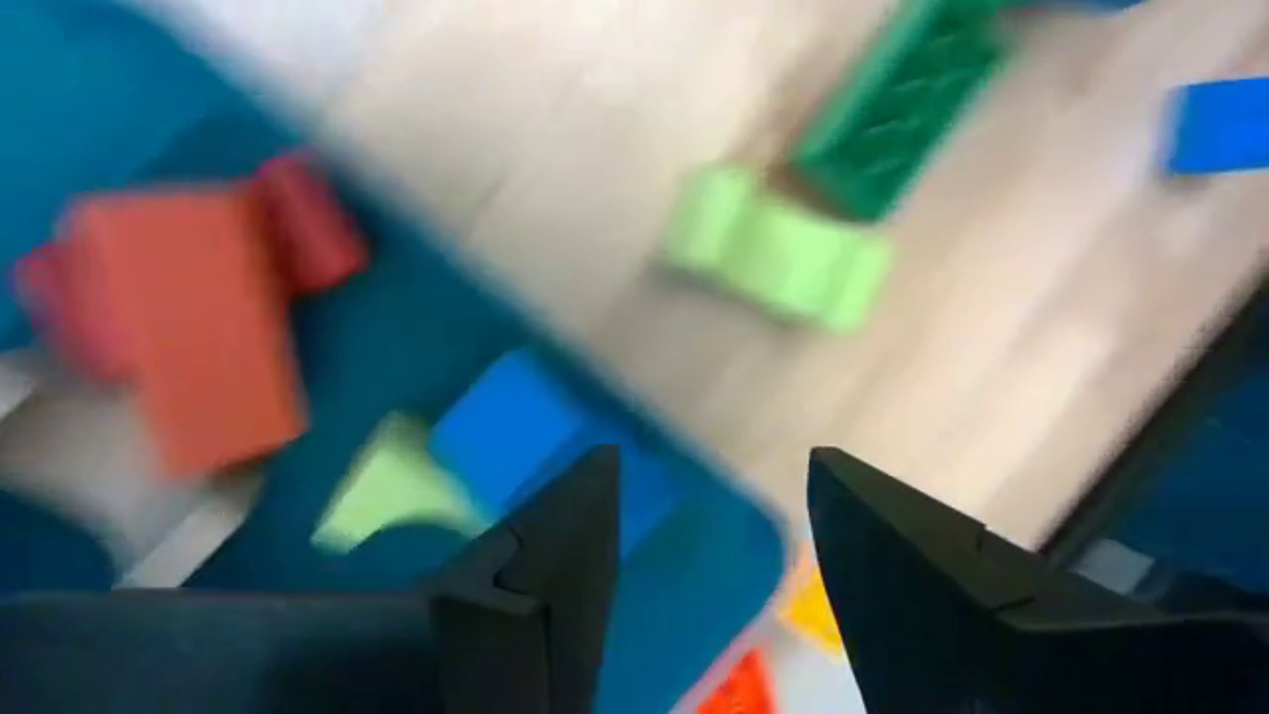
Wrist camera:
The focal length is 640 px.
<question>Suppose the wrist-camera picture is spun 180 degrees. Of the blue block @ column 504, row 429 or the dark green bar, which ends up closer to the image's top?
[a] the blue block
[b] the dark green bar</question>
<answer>a</answer>
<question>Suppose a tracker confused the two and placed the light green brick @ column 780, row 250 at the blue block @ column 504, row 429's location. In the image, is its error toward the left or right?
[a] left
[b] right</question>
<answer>a</answer>
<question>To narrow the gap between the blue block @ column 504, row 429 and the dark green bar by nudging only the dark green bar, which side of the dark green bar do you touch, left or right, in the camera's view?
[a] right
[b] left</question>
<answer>a</answer>
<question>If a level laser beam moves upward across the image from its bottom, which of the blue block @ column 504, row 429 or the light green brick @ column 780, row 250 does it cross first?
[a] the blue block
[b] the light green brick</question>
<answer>a</answer>
